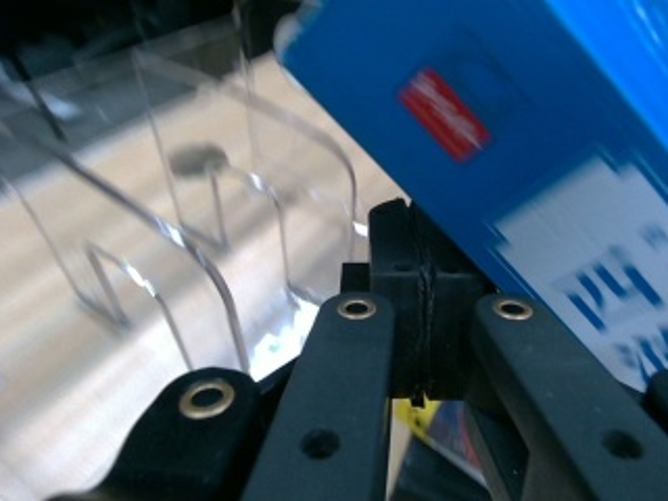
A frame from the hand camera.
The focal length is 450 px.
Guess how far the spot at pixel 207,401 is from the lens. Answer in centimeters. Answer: 6.4
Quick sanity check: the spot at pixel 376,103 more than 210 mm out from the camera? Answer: nope
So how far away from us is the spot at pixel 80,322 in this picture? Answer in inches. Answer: 10.9
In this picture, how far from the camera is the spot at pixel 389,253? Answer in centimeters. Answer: 9.4
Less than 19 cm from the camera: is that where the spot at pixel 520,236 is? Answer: yep
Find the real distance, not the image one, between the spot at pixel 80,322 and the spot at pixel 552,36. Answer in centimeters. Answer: 28.5
